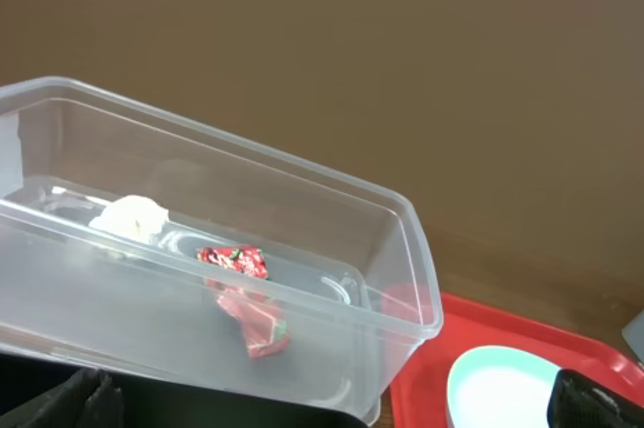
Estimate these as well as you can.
I wonder which is closer to the gripper fingertips, the light blue plate at [502, 378] or the red tray at [480, 325].
Answer:
The light blue plate.
How much more must the gripper move forward for its fingers to be level with the red wrapper at [243, 304]?
Answer:
Roughly 12.5 cm.
How far must I translate sideways so my jaws align with the red wrapper at [243, 304]?
Answer:
From here, 4.8 cm left.
